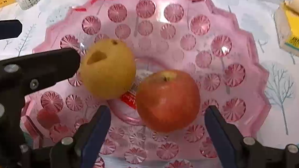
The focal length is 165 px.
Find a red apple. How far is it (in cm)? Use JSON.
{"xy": [167, 101], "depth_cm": 14.8}
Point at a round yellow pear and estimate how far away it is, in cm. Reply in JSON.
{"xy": [108, 69], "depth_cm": 16.7}
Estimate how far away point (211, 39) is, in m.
0.21
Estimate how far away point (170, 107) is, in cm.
14.7
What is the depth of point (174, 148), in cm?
15.4
